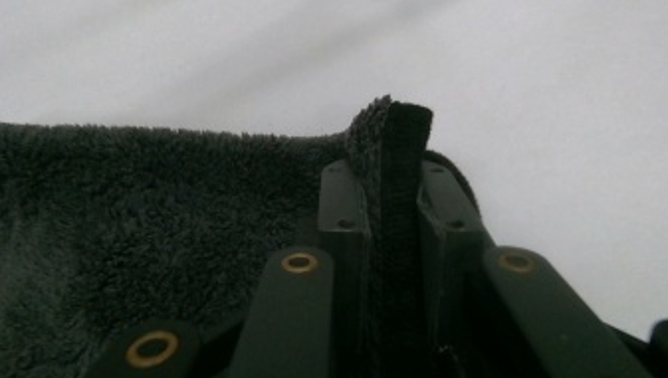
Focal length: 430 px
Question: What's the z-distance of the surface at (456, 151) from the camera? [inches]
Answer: 5.3 inches.

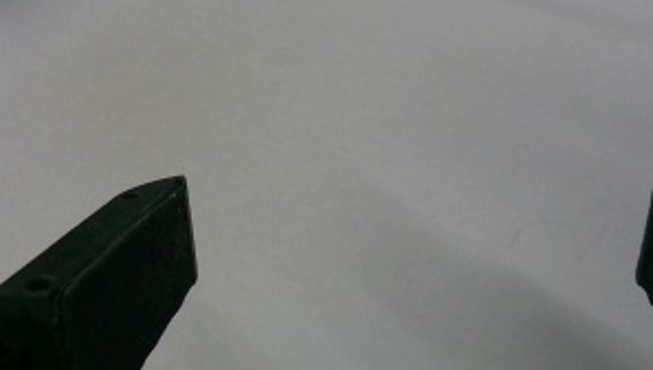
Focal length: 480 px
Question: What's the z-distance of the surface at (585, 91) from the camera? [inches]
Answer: 6.5 inches.

